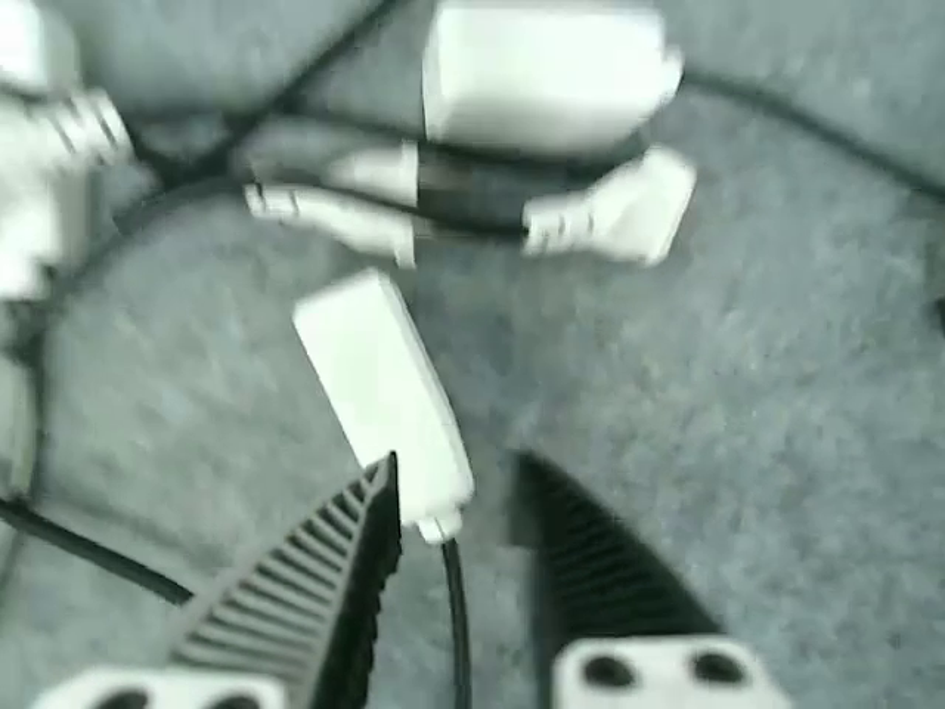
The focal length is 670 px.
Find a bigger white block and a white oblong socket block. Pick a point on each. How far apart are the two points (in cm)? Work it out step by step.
Bigger white block: pixel (541, 76), depth ≈ 13.0 cm
White oblong socket block: pixel (386, 389), depth ≈ 13.5 cm
Gap across the image ≈ 6.8 cm
Depth gap = 13.5 - 13.0 = 0.5 cm
Straight-line distance = sqrt(gap across the image^2 + depth gap^2) = sqrt(6.8^2 + 0.5^2) = 6.8 cm
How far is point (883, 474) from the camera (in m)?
0.165
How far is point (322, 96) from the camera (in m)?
0.147
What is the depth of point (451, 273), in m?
0.149
